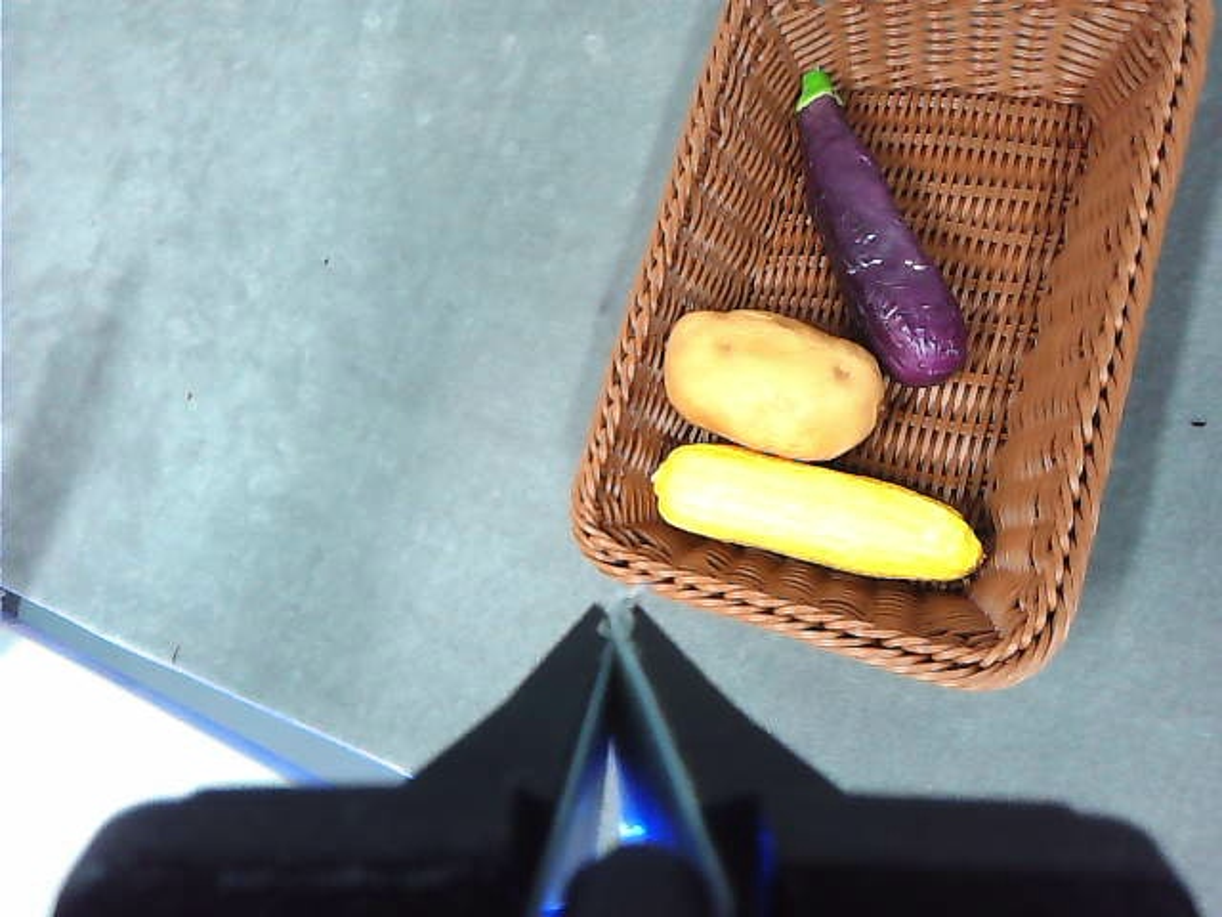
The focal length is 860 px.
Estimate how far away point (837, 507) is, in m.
0.338
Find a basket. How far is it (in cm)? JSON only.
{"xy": [1070, 363], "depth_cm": 32.4}
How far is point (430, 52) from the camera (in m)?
0.531
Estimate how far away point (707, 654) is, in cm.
39.4
